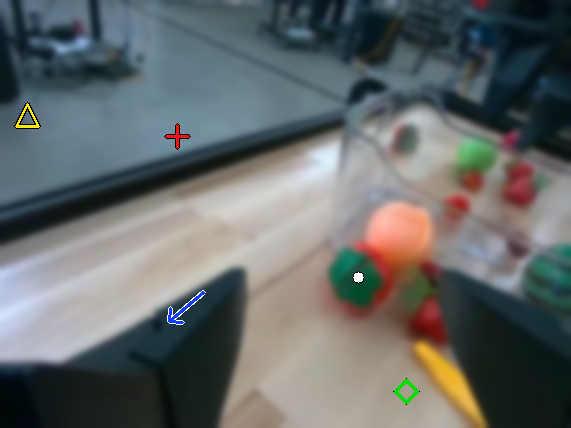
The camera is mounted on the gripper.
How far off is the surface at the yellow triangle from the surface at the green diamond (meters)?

Estimated: 2.215 meters.

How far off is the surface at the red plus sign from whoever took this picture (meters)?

It's 1.970 meters away.

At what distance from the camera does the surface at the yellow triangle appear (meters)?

About 1.924 meters from the camera.

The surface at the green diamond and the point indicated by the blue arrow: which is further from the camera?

My answer is the surface at the green diamond.

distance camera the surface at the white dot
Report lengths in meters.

The camera is 0.261 meters from the surface at the white dot.

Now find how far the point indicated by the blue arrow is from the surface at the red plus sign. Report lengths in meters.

About 2.008 meters apart.

